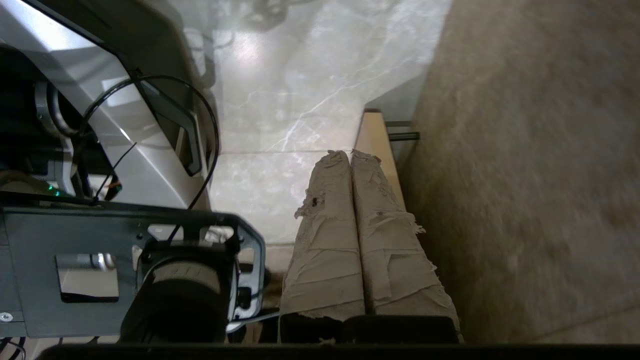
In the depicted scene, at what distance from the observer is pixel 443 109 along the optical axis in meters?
0.620

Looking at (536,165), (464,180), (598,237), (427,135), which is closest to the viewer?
(598,237)

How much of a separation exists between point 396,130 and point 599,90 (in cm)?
51.7

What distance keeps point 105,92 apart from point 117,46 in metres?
0.059

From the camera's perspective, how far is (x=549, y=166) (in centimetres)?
35.2

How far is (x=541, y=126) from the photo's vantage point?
36.2cm

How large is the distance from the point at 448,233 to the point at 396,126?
28.7 centimetres

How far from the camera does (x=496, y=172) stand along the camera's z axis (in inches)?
17.79

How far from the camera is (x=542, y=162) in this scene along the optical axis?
362 millimetres

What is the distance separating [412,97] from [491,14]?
0.263 m

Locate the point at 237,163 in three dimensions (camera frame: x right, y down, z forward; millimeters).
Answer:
(-224, -46, 858)

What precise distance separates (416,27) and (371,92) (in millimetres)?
158

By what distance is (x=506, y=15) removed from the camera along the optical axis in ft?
1.375

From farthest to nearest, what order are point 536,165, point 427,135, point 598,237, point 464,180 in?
point 427,135 → point 464,180 → point 536,165 → point 598,237

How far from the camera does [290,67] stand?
0.633 m

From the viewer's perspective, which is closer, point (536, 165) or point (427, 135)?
point (536, 165)

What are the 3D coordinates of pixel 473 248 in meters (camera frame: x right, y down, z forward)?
(0.252, 0.113, 0.534)

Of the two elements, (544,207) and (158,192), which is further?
(158,192)

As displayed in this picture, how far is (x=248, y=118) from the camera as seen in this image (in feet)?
2.426

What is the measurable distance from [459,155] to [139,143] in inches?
20.46

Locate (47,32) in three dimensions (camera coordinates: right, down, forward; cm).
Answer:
(-28.4, -15.3, 33.0)

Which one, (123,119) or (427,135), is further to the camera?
(427,135)

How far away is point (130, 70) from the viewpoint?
1.295 feet
